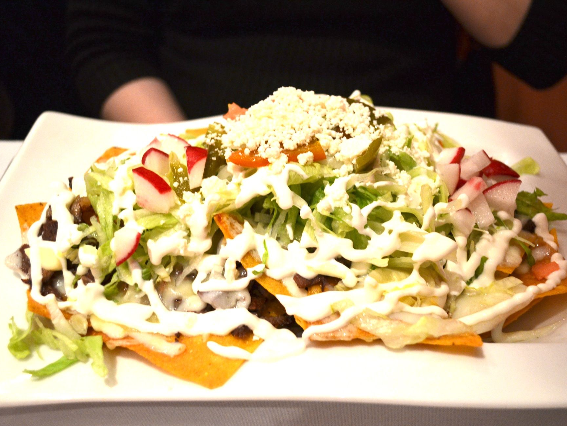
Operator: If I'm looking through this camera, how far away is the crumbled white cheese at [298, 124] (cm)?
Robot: 30.3 centimeters
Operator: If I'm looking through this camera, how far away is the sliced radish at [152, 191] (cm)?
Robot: 29.0 centimeters
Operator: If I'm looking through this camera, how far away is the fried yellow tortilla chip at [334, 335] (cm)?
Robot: 26.5 centimeters
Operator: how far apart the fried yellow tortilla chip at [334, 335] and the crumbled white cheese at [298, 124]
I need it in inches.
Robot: 3.8 inches
